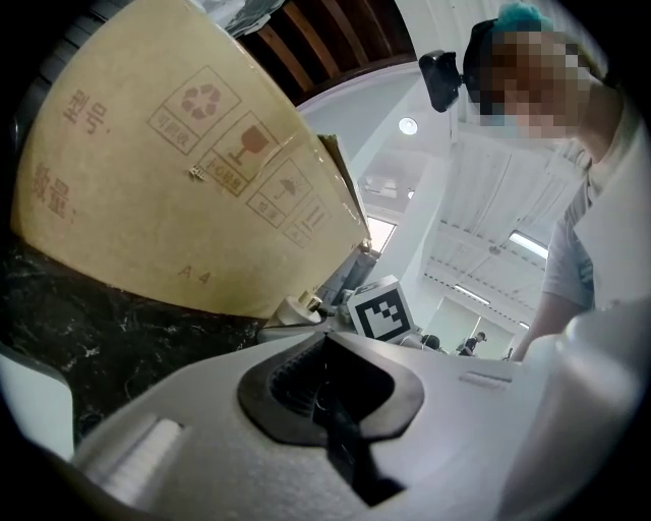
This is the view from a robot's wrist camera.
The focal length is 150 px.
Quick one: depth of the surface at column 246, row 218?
15.7 centimeters
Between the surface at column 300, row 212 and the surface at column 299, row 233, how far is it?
3.2 centimeters
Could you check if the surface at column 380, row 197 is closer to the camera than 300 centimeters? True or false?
false
